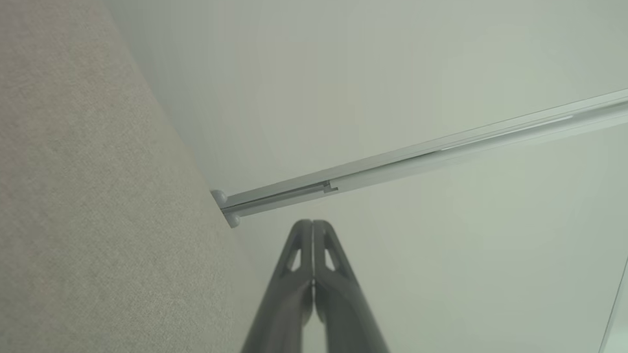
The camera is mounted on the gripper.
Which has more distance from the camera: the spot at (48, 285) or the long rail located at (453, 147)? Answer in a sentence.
Of the long rail located at (453, 147) and the spot at (48, 285), the more distant from the viewpoint is the long rail located at (453, 147).
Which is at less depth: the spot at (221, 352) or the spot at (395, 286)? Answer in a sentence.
Depth-wise, of the spot at (221, 352) and the spot at (395, 286), the nearer is the spot at (221, 352).
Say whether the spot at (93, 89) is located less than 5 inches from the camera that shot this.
no
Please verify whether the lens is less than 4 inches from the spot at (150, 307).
no
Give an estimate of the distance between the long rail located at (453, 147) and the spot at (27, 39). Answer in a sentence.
The segment joining the long rail located at (453, 147) and the spot at (27, 39) has a length of 27.6 inches.
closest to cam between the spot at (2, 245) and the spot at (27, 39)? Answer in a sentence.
Checking the spot at (2, 245) against the spot at (27, 39), the one with less depth is the spot at (2, 245).
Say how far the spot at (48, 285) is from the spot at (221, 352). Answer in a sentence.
The 3D distance between the spot at (48, 285) and the spot at (221, 352) comes to 7.3 inches.
